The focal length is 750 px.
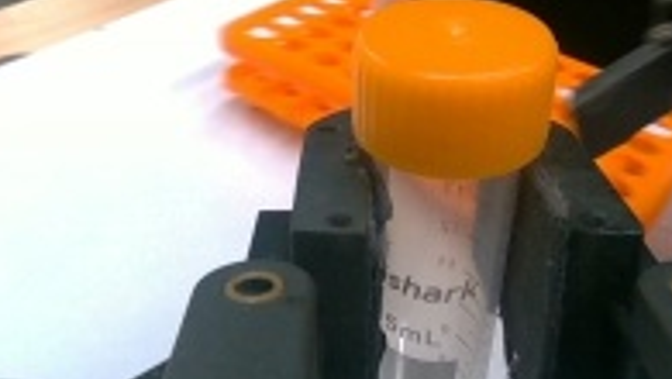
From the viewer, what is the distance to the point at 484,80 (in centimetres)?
8.3

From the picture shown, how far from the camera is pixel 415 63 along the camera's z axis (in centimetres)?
8.5

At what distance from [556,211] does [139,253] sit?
0.892 ft

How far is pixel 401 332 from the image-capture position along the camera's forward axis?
0.101 m

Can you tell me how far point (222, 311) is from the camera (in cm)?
7.2

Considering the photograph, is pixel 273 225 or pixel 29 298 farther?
pixel 29 298

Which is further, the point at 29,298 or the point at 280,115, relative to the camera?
the point at 280,115

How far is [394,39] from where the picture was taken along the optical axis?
9.0cm

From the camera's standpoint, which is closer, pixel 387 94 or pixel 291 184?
pixel 387 94

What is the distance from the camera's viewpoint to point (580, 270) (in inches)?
3.17

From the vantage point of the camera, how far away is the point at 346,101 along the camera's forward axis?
372 mm

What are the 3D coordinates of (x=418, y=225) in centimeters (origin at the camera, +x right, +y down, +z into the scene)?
(1.0, 0.4, 9.3)

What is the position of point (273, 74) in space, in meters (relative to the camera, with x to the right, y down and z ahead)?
(-0.032, -0.061, 0.394)

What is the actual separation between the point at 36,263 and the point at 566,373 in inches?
10.99

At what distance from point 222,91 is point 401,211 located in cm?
36.7

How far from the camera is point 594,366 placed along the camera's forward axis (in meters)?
0.084

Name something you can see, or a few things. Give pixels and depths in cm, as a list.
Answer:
- tube (435,353): 10.3 cm
- orange rack (315,43): 40.5 cm

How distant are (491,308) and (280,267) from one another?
0.037 meters
